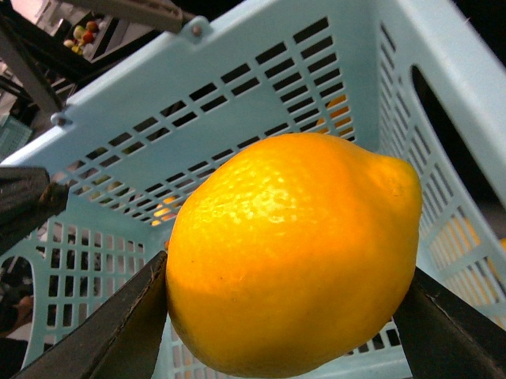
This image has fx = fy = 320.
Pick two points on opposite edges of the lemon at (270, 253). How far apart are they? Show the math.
Actual size ≈ 6.5 cm
Edge pixels: (169, 242), (414, 270)
Apparent size = √((414 - 169)² + (270 - 242)²) = 247 px
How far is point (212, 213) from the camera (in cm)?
7.9
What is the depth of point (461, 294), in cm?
20.3
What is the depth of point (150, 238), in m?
0.397
